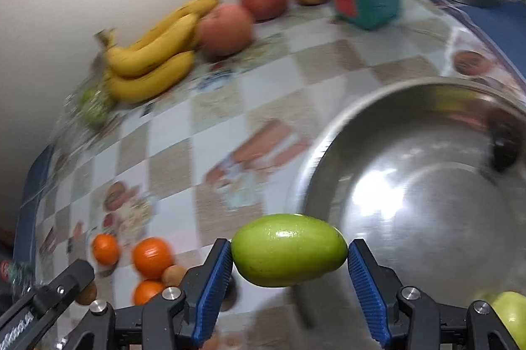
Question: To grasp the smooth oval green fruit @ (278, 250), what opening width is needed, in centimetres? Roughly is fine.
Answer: 3 cm, roughly.

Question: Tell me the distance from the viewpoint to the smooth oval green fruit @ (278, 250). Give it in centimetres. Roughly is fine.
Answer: Looks like 10 cm.

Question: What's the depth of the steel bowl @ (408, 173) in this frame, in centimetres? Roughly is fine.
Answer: The steel bowl @ (408, 173) sits about 18 cm away.

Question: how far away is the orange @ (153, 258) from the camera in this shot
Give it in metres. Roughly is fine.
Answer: 0.19 m or so.

